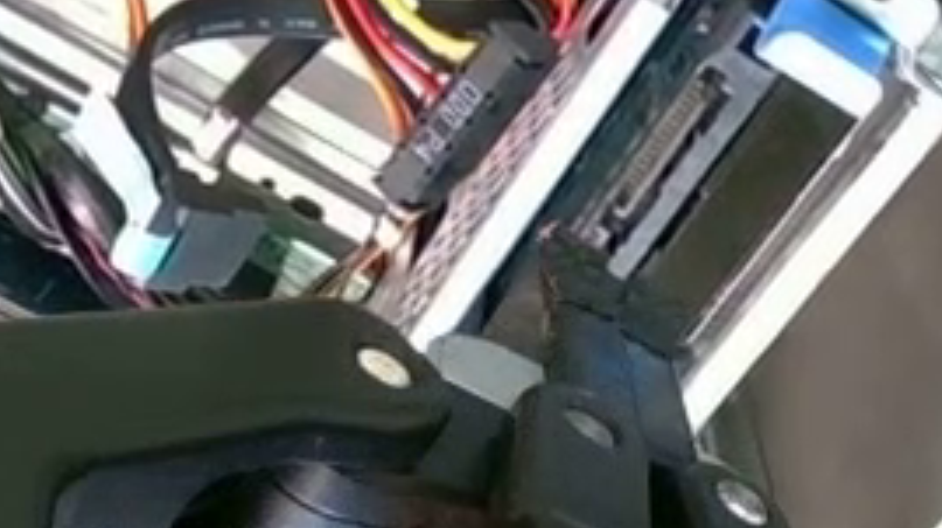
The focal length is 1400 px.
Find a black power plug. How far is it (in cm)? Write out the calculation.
Pixel: (453, 124)
Edge pixels: (397, 208), (533, 26)
Apparent size = √((533 - 397)² + (208 - 26)²) = 227 px
Physical size ≈ 2.6 cm
Distance from the camera = focal length × physical size / apparent size = 1400 × 2.6 / 227 = 16.0 cm
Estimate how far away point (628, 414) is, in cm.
13.3
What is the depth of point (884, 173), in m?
0.19
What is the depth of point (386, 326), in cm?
12.2
